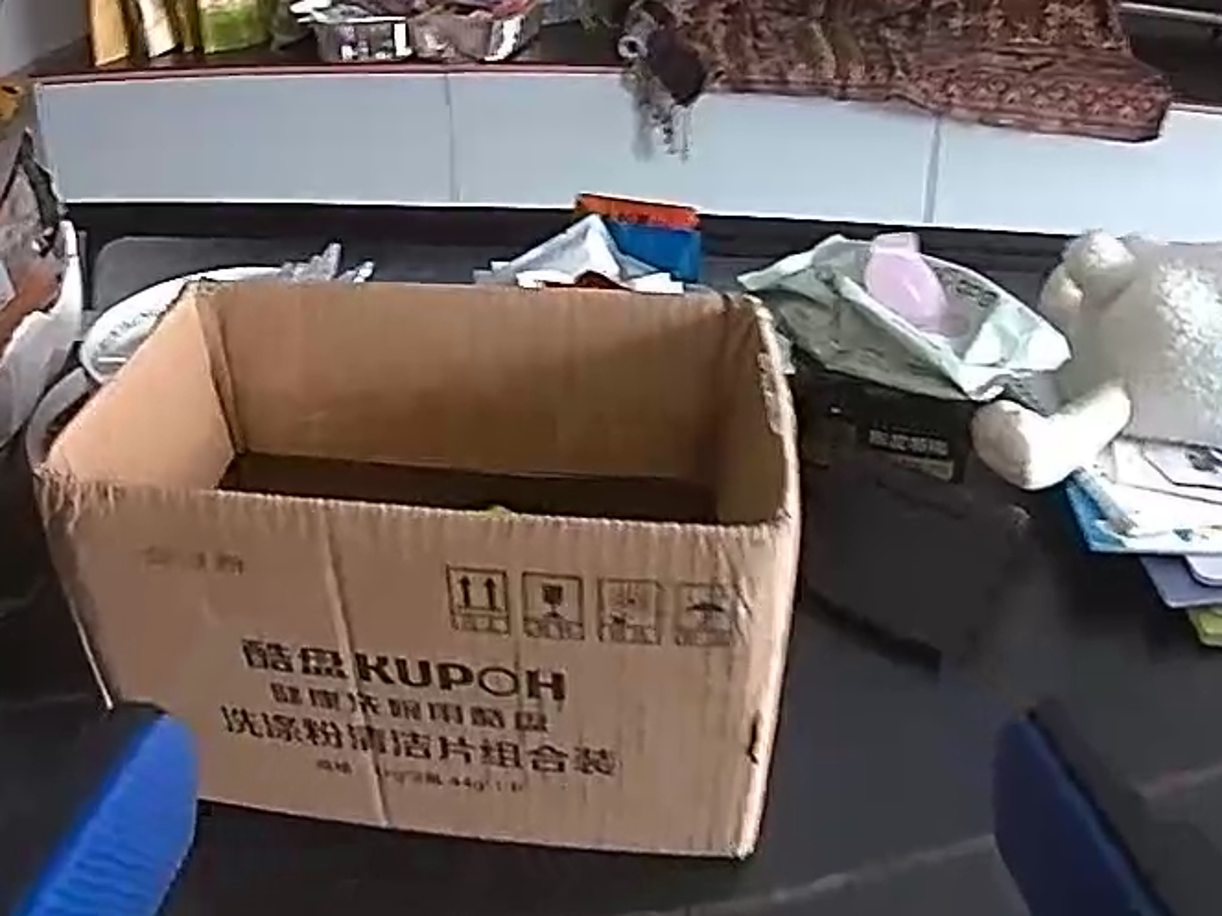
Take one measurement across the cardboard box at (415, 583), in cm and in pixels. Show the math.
Real size ≈ 20.5 cm
Opposite edges: (406, 826), (427, 286)
Size in the image = √((427 - 406)² + (826 - 286)²) = 540 px
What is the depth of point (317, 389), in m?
0.453
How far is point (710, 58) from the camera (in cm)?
143.6
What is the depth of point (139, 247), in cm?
169.5
